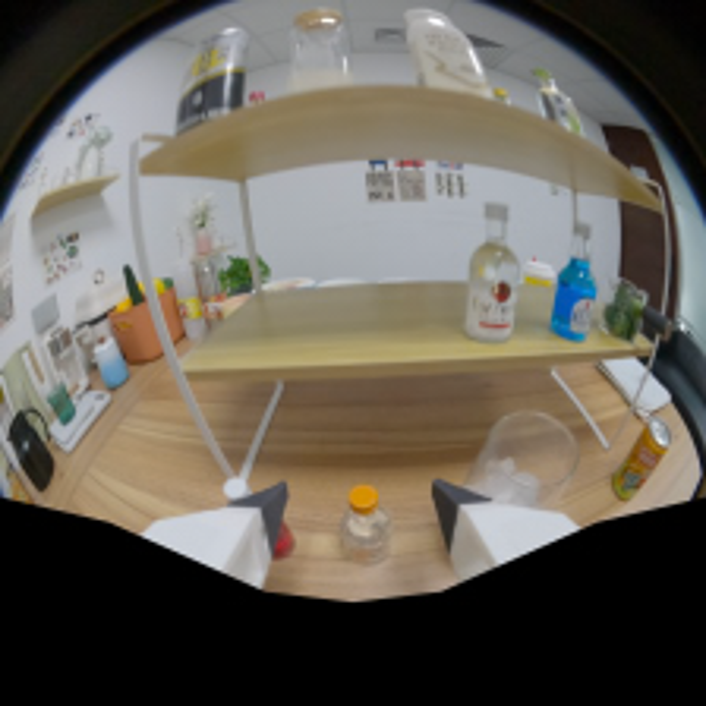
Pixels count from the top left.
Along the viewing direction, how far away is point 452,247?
The depth is 1795 mm.
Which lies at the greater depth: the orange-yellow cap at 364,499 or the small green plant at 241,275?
the small green plant
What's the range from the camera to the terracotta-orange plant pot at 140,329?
506 mm or so.
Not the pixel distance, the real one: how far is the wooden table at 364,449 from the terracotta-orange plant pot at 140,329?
The distance is about 580 mm.
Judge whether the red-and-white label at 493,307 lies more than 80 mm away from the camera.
Yep
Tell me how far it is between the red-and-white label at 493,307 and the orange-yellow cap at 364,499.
About 149 mm.
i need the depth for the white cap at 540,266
The white cap at 540,266 sits about 537 mm away.
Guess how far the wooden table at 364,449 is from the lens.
Its depth is about 310 mm.
